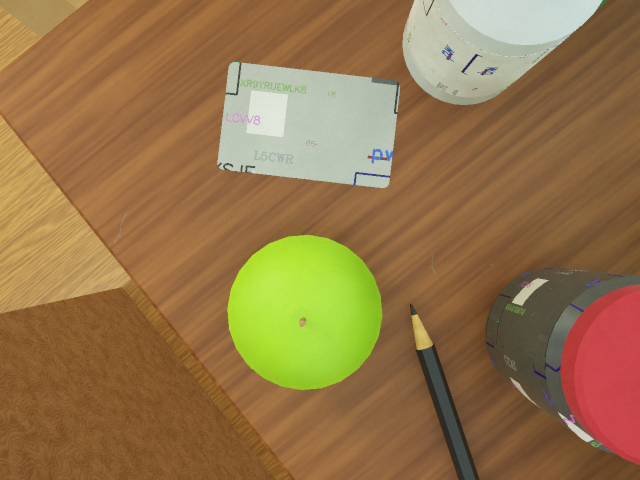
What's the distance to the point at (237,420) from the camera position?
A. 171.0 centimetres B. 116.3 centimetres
B.
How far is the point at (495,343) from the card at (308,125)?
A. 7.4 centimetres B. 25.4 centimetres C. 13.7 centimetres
C.
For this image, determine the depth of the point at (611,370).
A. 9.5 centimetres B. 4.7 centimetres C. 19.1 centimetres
C.
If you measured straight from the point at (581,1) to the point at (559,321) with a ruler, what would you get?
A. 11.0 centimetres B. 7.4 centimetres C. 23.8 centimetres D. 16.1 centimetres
A.
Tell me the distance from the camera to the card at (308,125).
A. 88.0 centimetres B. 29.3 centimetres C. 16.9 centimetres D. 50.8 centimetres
B.
